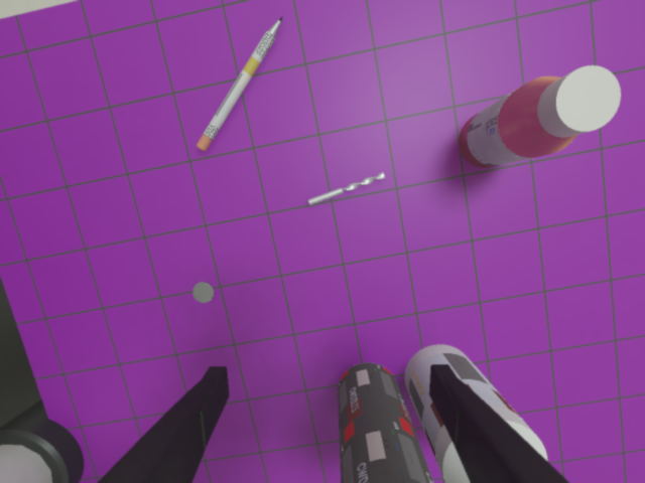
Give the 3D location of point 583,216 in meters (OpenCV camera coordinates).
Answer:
(0.211, -0.020, 0.240)

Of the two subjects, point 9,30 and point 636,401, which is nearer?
point 9,30

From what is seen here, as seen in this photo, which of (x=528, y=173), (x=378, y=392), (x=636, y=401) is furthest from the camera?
(x=636, y=401)

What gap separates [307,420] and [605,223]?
0.302 metres

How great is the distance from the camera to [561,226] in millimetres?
241

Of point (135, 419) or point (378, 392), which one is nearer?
point (378, 392)

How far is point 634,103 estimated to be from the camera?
228 millimetres

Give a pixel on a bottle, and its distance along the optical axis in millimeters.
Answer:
[540,118], 154 millimeters

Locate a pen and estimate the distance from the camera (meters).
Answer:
(239, 87), 0.227 meters

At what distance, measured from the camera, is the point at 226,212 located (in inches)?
9.74

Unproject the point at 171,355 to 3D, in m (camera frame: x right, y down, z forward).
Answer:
(-0.135, 0.103, 0.266)

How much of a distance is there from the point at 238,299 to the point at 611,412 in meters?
0.343

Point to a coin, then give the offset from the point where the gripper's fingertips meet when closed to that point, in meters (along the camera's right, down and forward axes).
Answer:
(203, 292), offset (-0.106, -0.020, 0.120)

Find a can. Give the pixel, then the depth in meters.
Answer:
[377,430], 0.181 meters

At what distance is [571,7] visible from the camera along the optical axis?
0.220 metres

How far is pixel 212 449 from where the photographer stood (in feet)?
0.908

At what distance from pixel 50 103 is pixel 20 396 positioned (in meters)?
0.462

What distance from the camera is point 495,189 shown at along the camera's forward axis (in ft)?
0.784

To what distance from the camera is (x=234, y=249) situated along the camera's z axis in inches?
9.89

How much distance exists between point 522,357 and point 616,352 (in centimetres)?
7.9

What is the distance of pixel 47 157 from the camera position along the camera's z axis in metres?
0.246
